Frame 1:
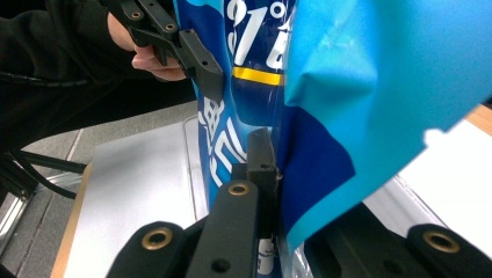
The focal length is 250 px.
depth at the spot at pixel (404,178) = 27.5 cm
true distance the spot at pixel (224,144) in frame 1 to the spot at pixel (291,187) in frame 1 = 8.3 cm
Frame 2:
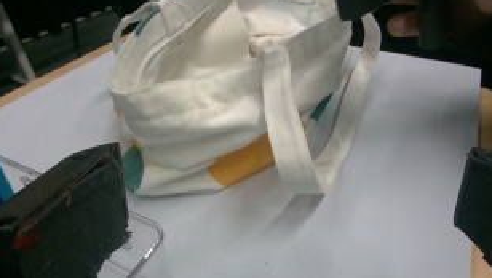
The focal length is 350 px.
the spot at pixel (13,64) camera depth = 187.0 cm
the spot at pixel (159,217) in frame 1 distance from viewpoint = 29.0 cm
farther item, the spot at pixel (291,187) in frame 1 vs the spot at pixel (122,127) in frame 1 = the spot at pixel (122,127) in frame 1
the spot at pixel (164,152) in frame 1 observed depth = 36.7 cm
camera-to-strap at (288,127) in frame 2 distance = 23.4 cm
